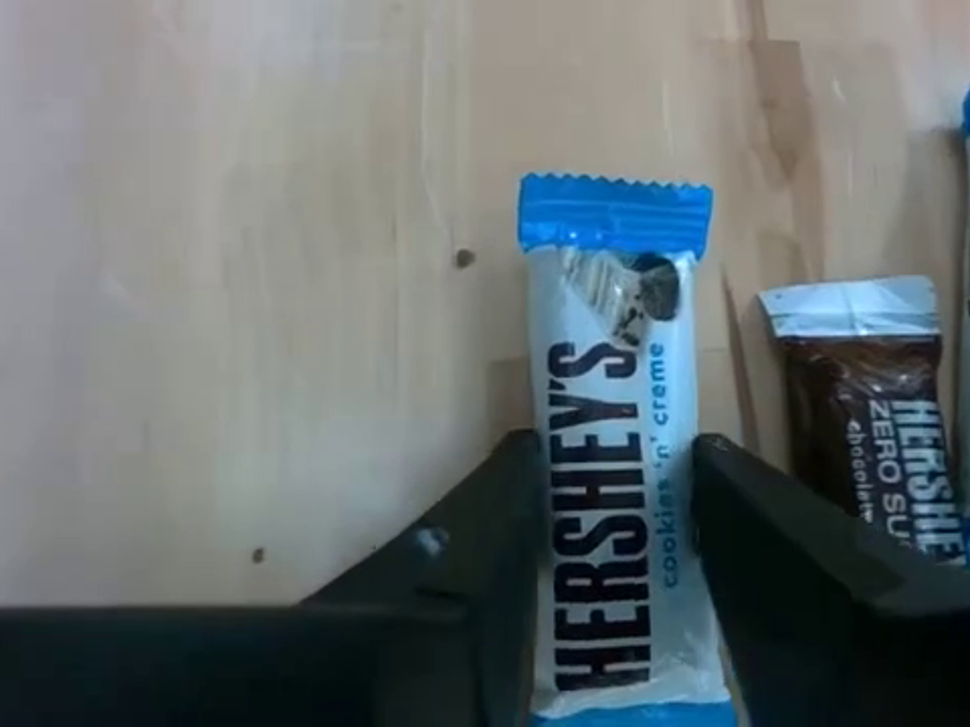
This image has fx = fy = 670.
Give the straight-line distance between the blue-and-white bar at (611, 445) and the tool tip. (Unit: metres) 0.031
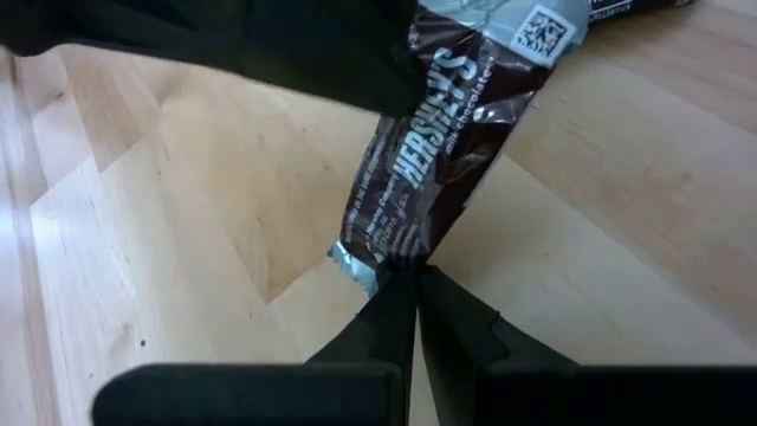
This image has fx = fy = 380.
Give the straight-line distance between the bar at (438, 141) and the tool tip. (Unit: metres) 0.043
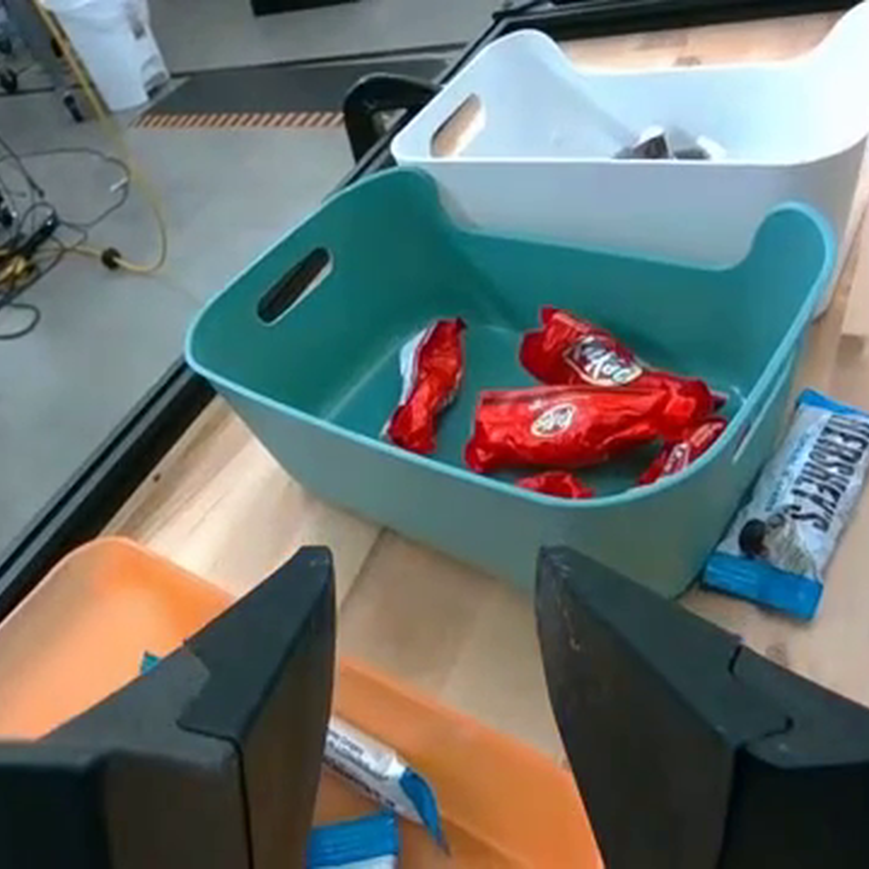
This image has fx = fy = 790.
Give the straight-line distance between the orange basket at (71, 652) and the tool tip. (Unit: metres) 0.189
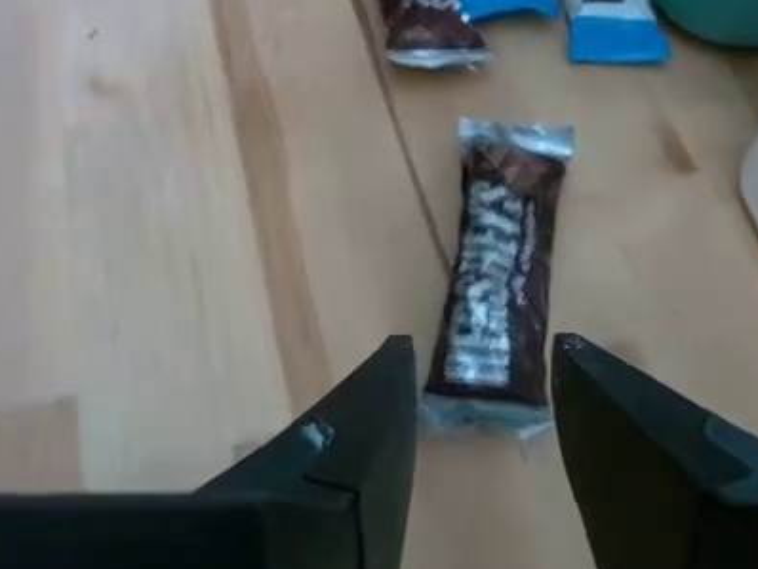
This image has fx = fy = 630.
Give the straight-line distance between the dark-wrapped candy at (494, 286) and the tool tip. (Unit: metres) 0.037
